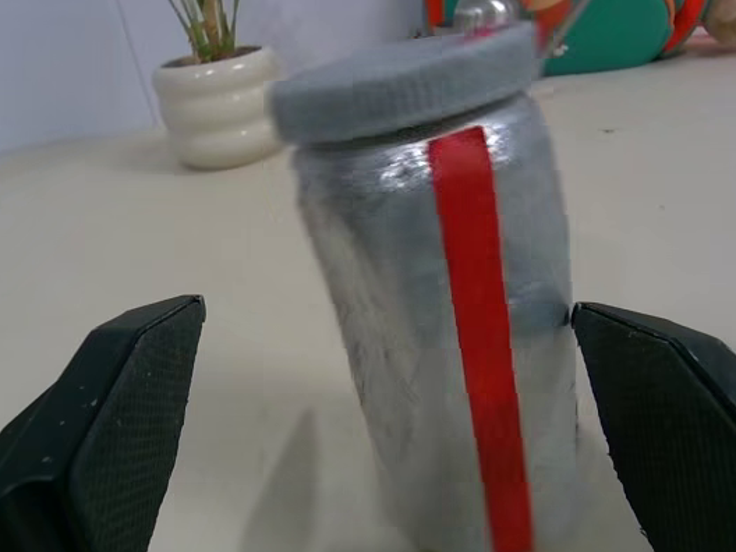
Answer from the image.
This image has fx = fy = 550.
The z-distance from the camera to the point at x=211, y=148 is 17.1 in.
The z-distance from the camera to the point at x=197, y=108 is 16.4 in.
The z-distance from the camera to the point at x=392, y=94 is 3.0 in.
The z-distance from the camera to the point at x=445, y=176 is 3.1 in.
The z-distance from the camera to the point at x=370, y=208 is 3.2 in.
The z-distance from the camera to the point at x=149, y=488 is 2.9 in.
